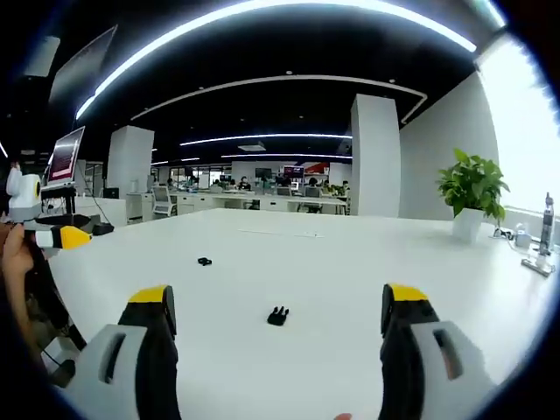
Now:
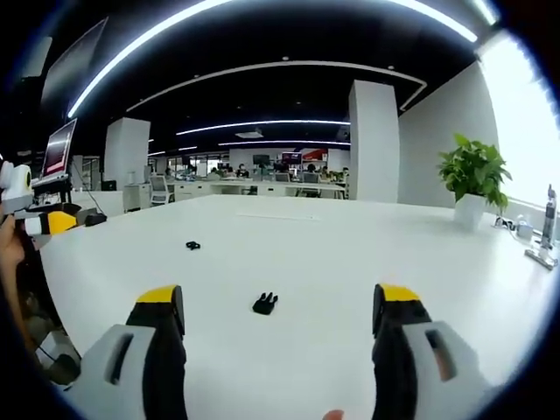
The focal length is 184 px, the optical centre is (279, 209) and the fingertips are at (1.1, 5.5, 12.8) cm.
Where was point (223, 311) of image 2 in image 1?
[238, 324]
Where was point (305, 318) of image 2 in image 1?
[314, 329]
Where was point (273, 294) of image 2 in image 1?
[284, 307]
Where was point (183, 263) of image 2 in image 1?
[194, 278]
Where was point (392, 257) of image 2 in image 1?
[393, 272]
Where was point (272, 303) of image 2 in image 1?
[284, 315]
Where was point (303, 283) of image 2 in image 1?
[311, 298]
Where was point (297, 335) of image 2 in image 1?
[307, 343]
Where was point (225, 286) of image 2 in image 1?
[238, 300]
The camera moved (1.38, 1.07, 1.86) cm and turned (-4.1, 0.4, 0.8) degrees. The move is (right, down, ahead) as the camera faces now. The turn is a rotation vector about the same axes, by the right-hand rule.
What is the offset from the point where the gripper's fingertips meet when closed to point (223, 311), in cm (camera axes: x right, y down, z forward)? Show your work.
In image 1: (238, 324)
Lens distortion: too large to triangulate
Estimated depth ≈ 16.7 cm
Right of the camera ≈ -5.9 cm
Down from the camera ≈ 11.0 cm
From the fingertips = (right, down, depth) − fingertips = (-5.9, 11.0, 16.7) − (1.1, 5.5, 12.8) = (-7.0, 5.5, 3.9) cm
Between the fingers? no
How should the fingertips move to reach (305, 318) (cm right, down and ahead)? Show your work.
In image 1: (314, 329)
Lens distortion: too large to triangulate
Estimated depth ≈ 16.1 cm
Right of the camera ≈ 2.7 cm
Down from the camera ≈ 11.2 cm
From the fingertips = (right, down, depth) − fingertips = (2.7, 11.2, 16.1) − (1.1, 5.5, 12.8) = (1.6, 5.7, 3.3) cm
Between the fingers? no
